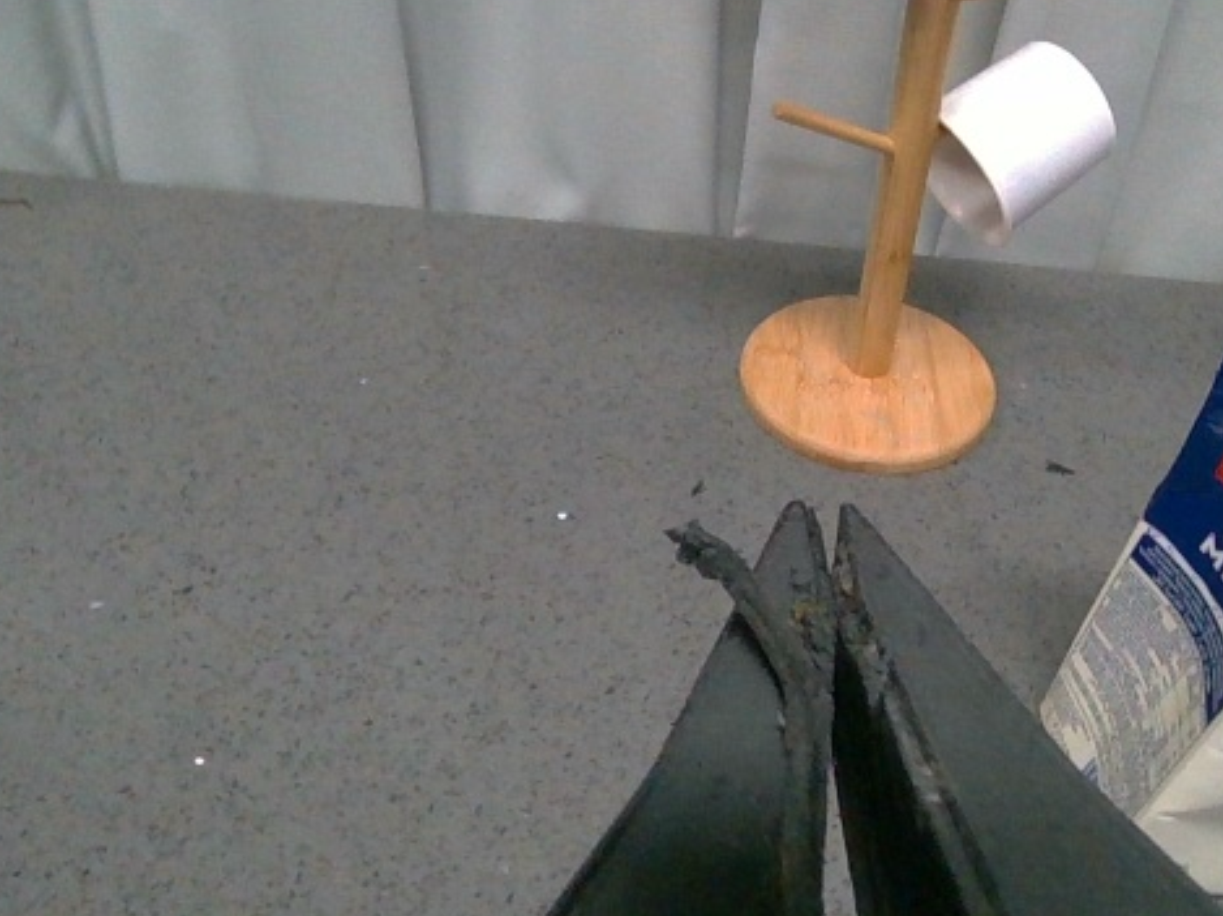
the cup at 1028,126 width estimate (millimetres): 64
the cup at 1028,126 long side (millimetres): 91
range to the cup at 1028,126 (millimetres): 448
